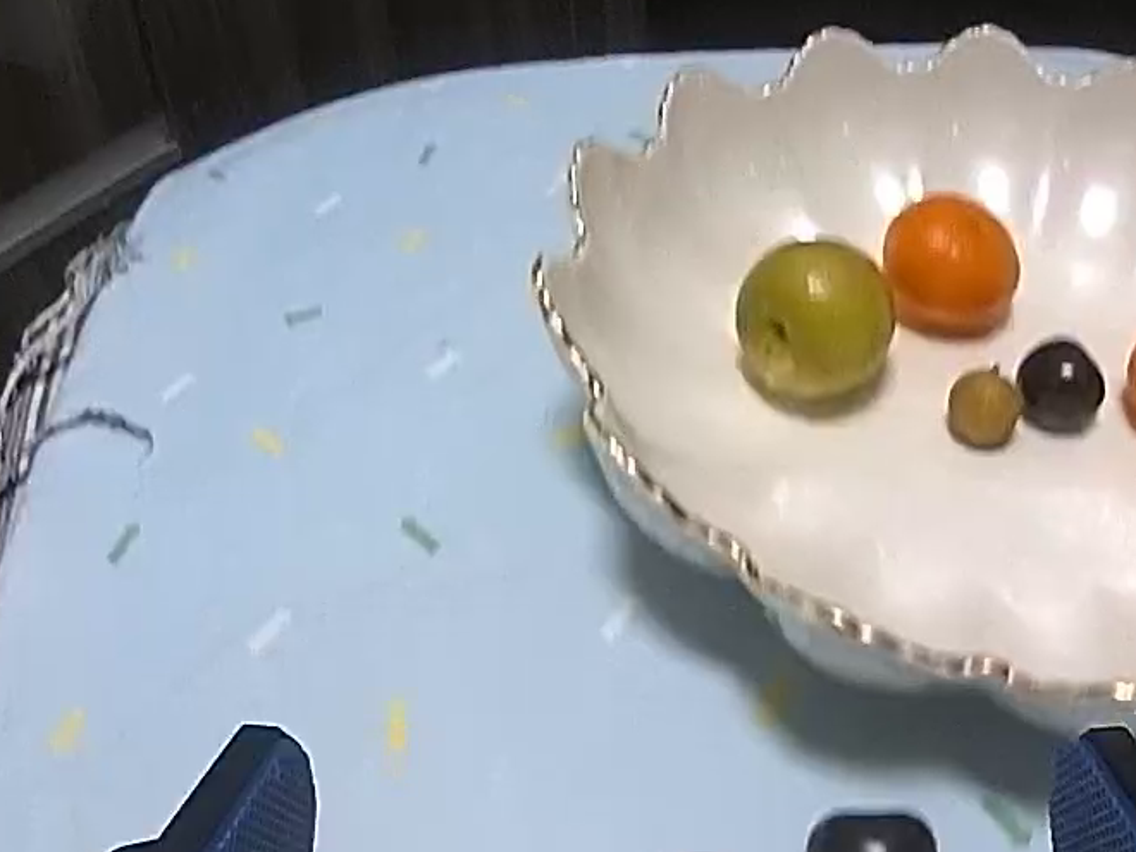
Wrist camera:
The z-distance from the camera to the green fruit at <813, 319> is 30 cm.
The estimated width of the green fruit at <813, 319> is 5 cm.
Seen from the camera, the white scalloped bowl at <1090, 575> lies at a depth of 28 cm.
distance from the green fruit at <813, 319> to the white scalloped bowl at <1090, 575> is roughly 11 cm
